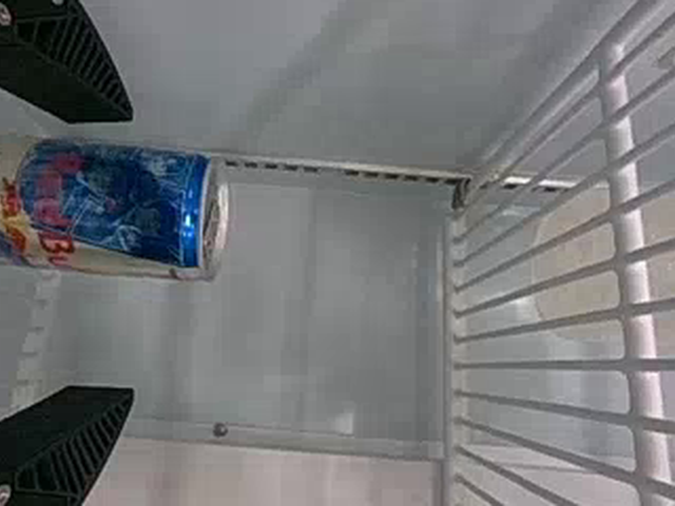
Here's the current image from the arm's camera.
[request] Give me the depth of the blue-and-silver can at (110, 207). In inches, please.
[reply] 6.2
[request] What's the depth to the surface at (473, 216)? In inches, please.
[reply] 12.4
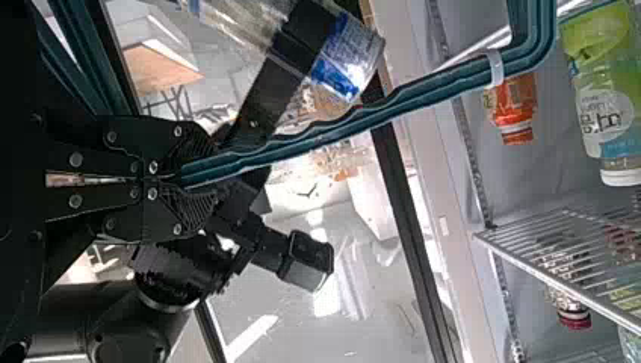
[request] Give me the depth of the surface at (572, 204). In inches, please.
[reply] 22.9
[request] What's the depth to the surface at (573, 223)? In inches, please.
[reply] 20.2
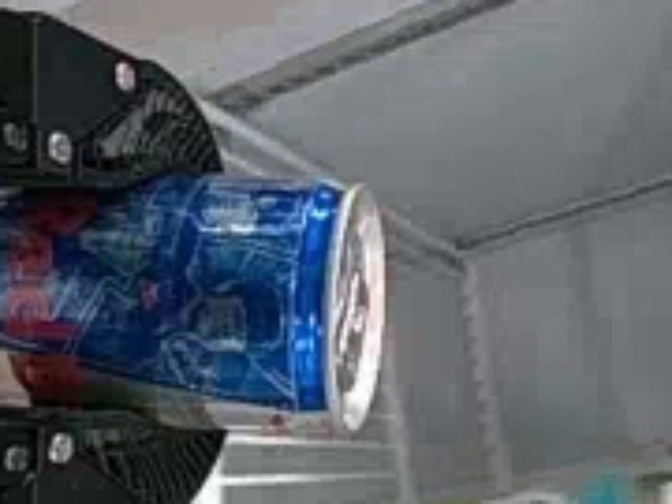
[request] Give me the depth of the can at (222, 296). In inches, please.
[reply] 6.1
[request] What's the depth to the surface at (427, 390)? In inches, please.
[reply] 22.0
